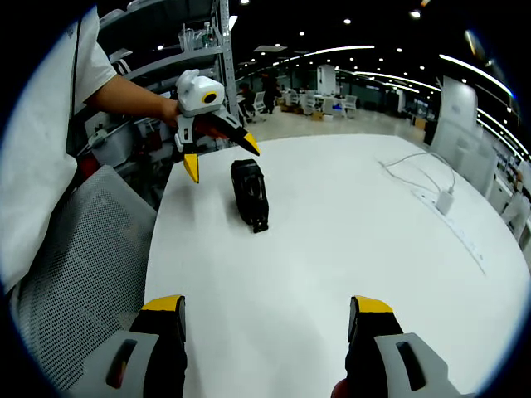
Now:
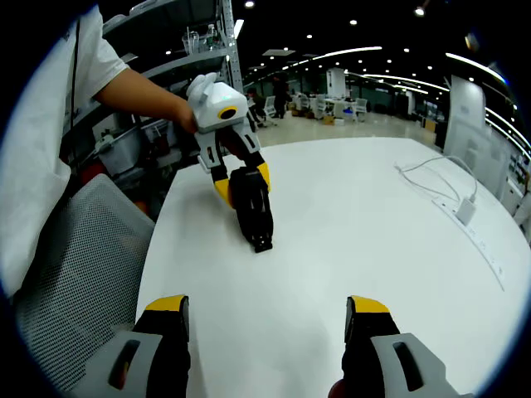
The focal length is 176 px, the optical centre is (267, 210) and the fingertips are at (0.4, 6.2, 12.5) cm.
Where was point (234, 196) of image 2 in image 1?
[235, 184]
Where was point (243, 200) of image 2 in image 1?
[243, 187]
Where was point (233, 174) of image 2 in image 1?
[234, 165]
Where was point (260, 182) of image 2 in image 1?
[258, 172]
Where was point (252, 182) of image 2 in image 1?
[251, 173]
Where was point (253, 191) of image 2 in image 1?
[252, 180]
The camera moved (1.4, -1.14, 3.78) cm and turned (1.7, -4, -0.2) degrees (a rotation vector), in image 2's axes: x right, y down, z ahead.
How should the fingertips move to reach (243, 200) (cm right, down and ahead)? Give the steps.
Same point in image 1: (243, 187)
Lens distortion: small
Without the rotation = (243, 187) rotated by (-1.7, 4, 0.2) degrees = (256, 192)
Parallax in x = 256 - 243 = 13 px
Pixels from centre = 256 - 267 = -11 px
Depth = (focal length * move right - pixels from centre * move ahead) / parallax = (176 * 1.4 - (-11) * 3.78) / 13 = (246.4 - (-41.58)) / 13 = 287.98 / 13 = 22.2 cm
Right of the camera = (x - centre x) * depth / focal length = (243 - 267) * 22.2 / 176 = -3.0 cm
Down from the camera = (y - centre y) * depth / focal length = (200 - 210) * 22.2 / 176 = -1.3 cm
Offset = (right, down, depth) - fingertips = (-3.0, -1.3, 22.2) - (0.4, 6.2, 12.5) = (-3.4, -7.5, 9.7) cm
Is that point where the fingertips would close? no
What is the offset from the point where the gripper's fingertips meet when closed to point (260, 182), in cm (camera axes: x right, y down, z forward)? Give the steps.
Same point in image 1: (258, 172)
Lens distortion: small
Without the rotation = (258, 172) rotated by (-1.7, 4, 0.2) degrees = (270, 177)
Parallax in x = 270 - 260 = 10 px
Pixels from centre = 270 - 267 = 3 px
Depth = (focal length * move right - pixels from centre * move ahead) / parallax = (176 * 1.4 - 3 * 3.78) / 10 = (246.4 - 11.34) / 10 = 235.06 / 10 = 23.5 cm
Right of the camera = (x - centre x) * depth / focal length = (260 - 267) * 23.5 / 176 = -0.9 cm
Down from the camera = (y - centre y) * depth / focal length = (182 - 210) * 23.5 / 176 = -3.7 cm
Offset = (right, down, depth) - fingertips = (-0.9, -3.7, 23.5) - (0.4, 6.2, 12.5) = (-1.3, -9.9, 11.0) cm
Is that point where the fingertips would close? no
